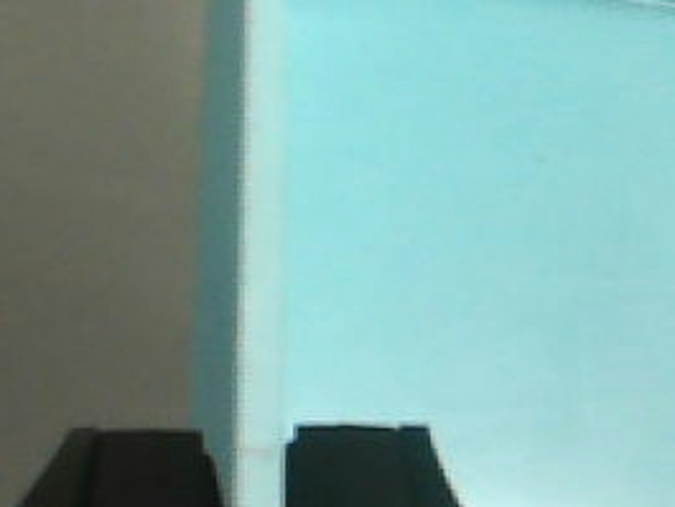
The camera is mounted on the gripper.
1. is point <576, 149> closer than 0.71 m to the camera
yes
2. is point <497, 70> closer than 0.57 m to the camera
yes
3. is the blue bin at pixel <658, 228> closer than 0.2 m to the camera
no
4. is point <671, 110> closer than 0.14 m to the camera
no
5. is point <406, 380> closer than 0.37 m to the camera
yes
